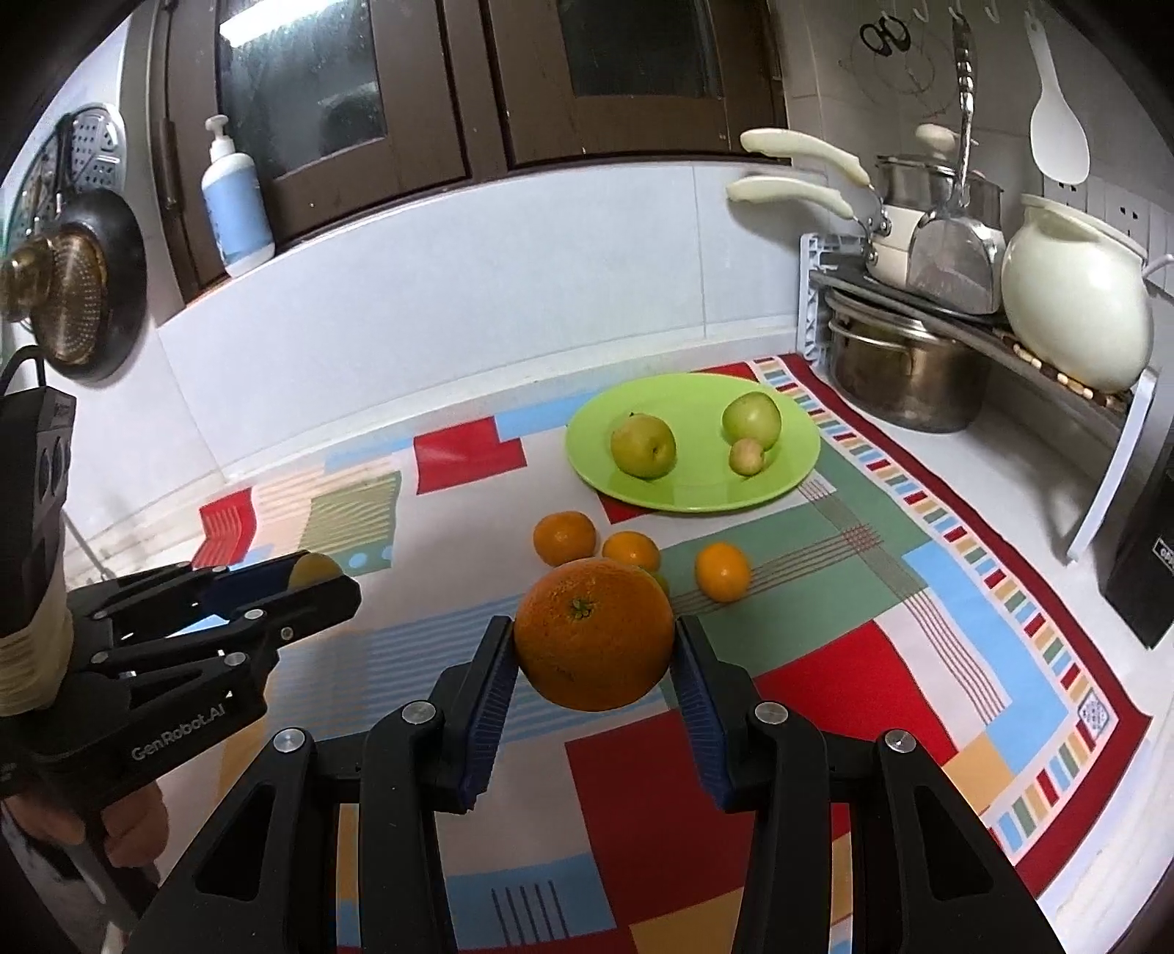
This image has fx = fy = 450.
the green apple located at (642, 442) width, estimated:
4.9 centimetres.
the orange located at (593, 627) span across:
4.0 centimetres.
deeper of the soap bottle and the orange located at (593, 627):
The soap bottle.
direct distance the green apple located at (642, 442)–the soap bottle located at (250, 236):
43.2 centimetres.
